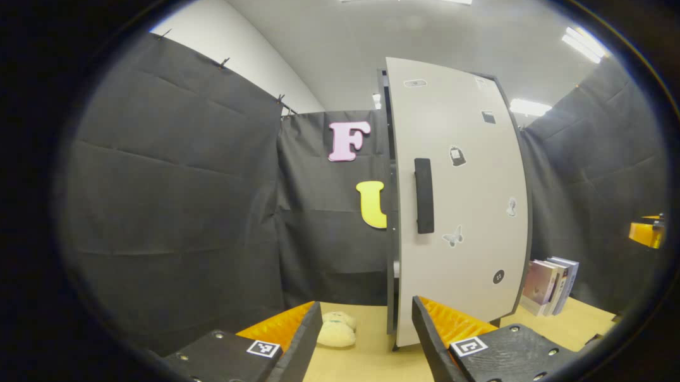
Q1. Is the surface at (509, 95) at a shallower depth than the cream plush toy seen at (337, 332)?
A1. no

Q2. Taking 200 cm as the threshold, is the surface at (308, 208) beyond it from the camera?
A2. no

